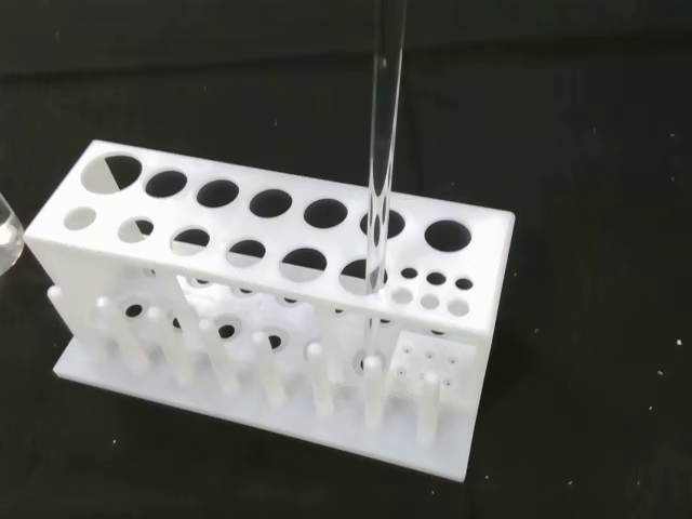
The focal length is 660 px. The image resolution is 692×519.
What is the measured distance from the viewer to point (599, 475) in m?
0.325

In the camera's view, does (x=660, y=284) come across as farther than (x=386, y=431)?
Yes

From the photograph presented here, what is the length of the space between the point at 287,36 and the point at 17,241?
0.274 meters

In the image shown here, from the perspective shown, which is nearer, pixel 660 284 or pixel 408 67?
pixel 660 284

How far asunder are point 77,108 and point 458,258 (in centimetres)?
36.1

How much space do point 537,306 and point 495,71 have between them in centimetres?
21.9

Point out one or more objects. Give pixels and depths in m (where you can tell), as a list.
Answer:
- clear glass rod (381, 142)
- white test tube rack (271, 293): 0.297 m

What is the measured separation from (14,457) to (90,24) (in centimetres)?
39.7

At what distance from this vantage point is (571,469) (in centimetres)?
32.7

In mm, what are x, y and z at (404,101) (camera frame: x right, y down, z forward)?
(42, -121, 503)

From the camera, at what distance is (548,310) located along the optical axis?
0.383 meters

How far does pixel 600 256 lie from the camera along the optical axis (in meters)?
0.405

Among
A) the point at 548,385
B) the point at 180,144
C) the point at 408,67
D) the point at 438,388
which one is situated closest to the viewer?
the point at 438,388

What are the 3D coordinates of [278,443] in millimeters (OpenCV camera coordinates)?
(-37, 95, 343)

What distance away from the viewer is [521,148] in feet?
1.524

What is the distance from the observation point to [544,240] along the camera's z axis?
415mm

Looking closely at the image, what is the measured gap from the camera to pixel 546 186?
0.441 meters

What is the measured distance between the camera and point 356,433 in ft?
1.105
